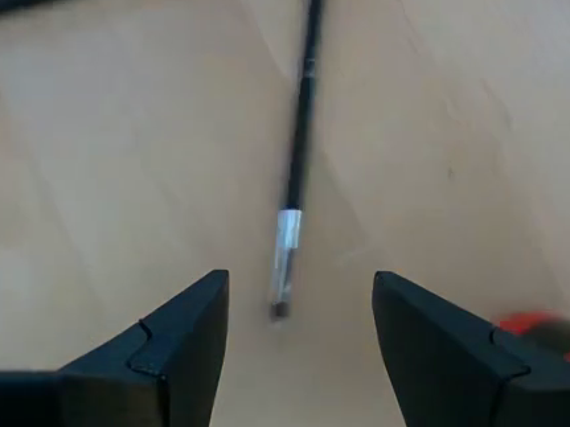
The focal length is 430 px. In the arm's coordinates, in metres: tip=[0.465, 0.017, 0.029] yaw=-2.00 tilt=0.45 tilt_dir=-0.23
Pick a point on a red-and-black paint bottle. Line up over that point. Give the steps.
Red-and-black paint bottle: at (560, 343)
Where the gripper would land: (301, 281)
Offset right in the picture ≈ 0.066 m
Offset up in the picture ≈ -0.014 m
Picture right, in the arm's axes = (cos(yaw), sin(yaw)) = (cos(-2.00), sin(-2.00)) = (-0.416, -0.909)
Picture up, in the arm's axes = (-sin(yaw), cos(yaw)) = (0.909, -0.416)
Move = offset right × picture right + offset up × picture up = 0.066 × (-0.416, -0.909) + (-0.014) × (0.909, -0.416) = (-0.040, -0.054) m
New position = tip + move = (0.465, 0.017) + (-0.040, -0.054) = (0.425, -0.037) m
Distance to move = √((-0.040)² + (-0.054)²) = 0.067 m
Lined up to begin with (within 0.02 m)? 0.067 ≥ 0.02, so no
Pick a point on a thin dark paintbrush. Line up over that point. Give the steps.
Thin dark paintbrush: at (295, 171)
Where the gripper would land: (301, 281)
Offset right in the picture ≈ -0.001 m
Offset up in the picture ≈ 0.036 m
Picture right, in the arm's axes = (cos(yaw), sin(yaw)) = (cos(-2.00), sin(-2.00)) = (-0.416, -0.909)
Picture up, in the arm's axes = (-sin(yaw), cos(yaw)) = (0.909, -0.416)
Move = offset right × picture right + offset up × picture up = -0.001 × (-0.416, -0.909) + 0.036 × (0.909, -0.416) = (0.033, -0.014) m
New position = tip + move = (0.465, 0.017) + (0.033, -0.014) = (0.498, 0.003) m
Distance to move = √(0.033² + (-0.014)²) = 0.036 m
Lined up to begin with (within 0.02 m)? 0.036 ≥ 0.02, so no
